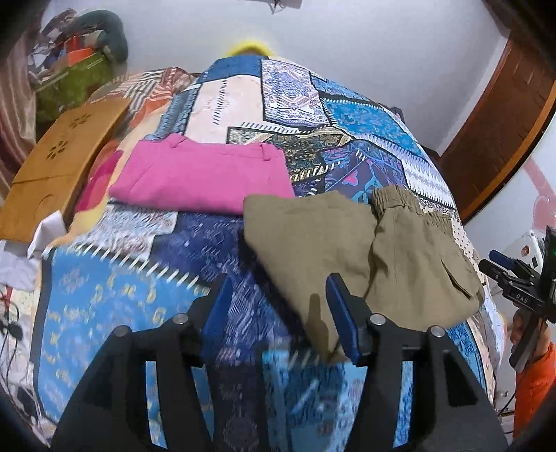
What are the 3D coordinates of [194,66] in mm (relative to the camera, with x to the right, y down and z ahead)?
(-566, -1057, 1057)

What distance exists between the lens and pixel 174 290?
171 millimetres

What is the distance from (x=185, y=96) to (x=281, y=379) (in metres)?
0.605

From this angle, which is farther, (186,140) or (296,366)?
(186,140)

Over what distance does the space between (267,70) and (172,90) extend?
0.403 m

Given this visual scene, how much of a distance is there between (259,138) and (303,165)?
0.449 feet

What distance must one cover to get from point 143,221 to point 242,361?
19.9 cm

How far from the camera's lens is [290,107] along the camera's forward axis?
472mm

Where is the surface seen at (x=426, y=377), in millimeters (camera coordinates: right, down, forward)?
(50, 52, 45)

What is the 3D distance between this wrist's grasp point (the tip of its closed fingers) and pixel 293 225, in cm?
6.7

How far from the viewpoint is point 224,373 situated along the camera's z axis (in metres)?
0.138

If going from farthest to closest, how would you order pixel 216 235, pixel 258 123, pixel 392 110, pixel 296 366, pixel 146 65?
1. pixel 392 110
2. pixel 146 65
3. pixel 258 123
4. pixel 216 235
5. pixel 296 366

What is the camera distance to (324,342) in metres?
0.124

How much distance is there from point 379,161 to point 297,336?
1.037ft

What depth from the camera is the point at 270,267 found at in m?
0.166

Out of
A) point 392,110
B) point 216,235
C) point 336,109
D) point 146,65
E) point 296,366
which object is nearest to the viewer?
point 296,366

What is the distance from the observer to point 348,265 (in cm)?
17.6

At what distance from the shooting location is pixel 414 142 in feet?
1.534

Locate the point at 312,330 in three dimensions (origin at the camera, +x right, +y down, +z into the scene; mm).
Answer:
(23, 73, 133)

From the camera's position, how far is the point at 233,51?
3.351 feet

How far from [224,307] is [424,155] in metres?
0.619

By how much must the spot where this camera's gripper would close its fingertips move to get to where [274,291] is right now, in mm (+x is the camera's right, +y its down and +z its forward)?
(-4, 25, 53)

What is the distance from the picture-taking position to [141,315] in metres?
0.146

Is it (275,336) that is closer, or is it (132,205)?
(275,336)

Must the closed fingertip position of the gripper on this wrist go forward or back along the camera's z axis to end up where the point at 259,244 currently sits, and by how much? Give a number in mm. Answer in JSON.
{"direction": "forward", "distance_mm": 43}

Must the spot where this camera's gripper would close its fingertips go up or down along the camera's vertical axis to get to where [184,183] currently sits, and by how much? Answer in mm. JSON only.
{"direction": "up", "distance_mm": 86}
